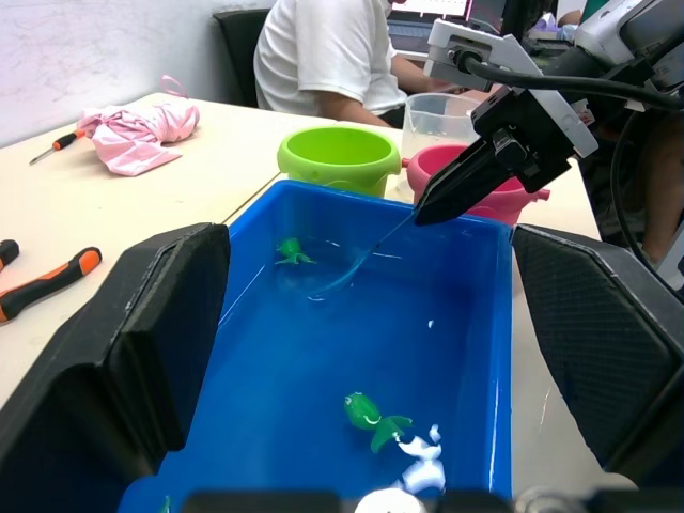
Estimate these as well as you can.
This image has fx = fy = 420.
Question: Which sits in front relative to the camera, point column 329, row 208 or the white shirt at column 332, row 53?
Answer: Point column 329, row 208

Question: Tell me: point column 316, row 34 or point column 504, row 230, which is nearer the camera?
Answer: Point column 504, row 230

Question: how far is it the white shirt at column 332, row 53 to point column 251, row 249
I need it in centimeters. Round it.
Answer: 70 centimeters

